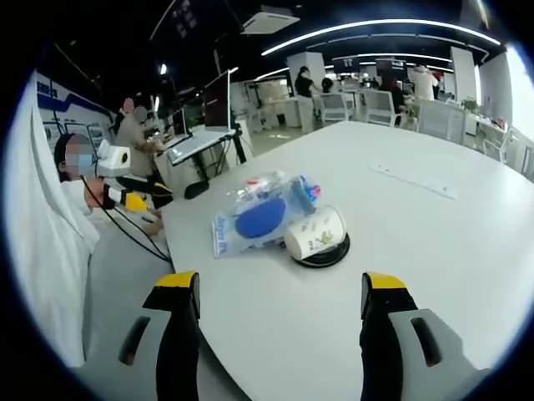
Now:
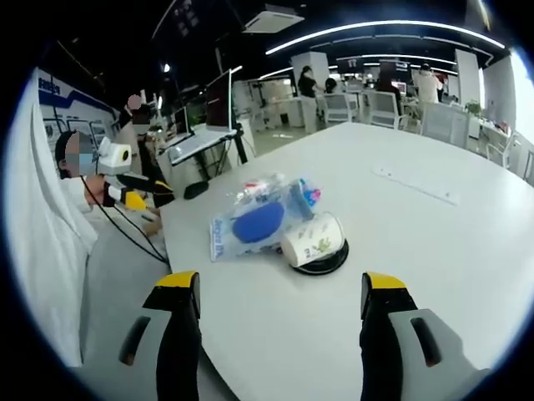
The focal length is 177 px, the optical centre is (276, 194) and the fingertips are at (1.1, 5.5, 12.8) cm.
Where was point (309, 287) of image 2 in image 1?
[312, 280]
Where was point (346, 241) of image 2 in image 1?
[347, 234]
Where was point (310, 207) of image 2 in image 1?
[311, 202]
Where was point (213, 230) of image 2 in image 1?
[215, 228]
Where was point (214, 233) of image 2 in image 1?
[216, 231]
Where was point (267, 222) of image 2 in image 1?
[269, 218]
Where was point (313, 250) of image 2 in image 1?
[316, 242]
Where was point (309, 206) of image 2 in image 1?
[310, 201]
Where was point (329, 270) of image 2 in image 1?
[331, 262]
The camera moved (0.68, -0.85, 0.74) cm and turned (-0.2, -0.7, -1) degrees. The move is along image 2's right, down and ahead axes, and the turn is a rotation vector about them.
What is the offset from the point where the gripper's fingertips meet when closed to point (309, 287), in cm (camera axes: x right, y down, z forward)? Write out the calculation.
Same point in image 1: (312, 280)
Lens distortion: too large to triangulate
Depth ≈ 24.0 cm
Right of the camera ≈ 5.2 cm
Down from the camera ≈ 14.2 cm
From the fingertips = (right, down, depth) - fingertips = (5.2, 14.2, 24.0) - (1.1, 5.5, 12.8) = (4.1, 8.7, 11.2) cm
Would the fingertips close on that exact spot? no
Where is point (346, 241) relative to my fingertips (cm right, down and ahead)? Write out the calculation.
Same point in image 1: (347, 234)
Lens distortion: small
Corrected for the turn = (347, 234) rotated by (0.2, 0.7, 1) degrees = (349, 235)
Parallax in y = 235 - 241 = -6 px, too small to triangulate
Depth ≈ 29.2 cm
Right of the camera ≈ 12.6 cm
Down from the camera ≈ 8.3 cm
From the fingertips = (right, down, depth) - fingertips = (12.6, 8.3, 29.2) - (1.1, 5.5, 12.8) = (11.5, 2.8, 16.4) cm
Would the fingertips close on that exact spot? no
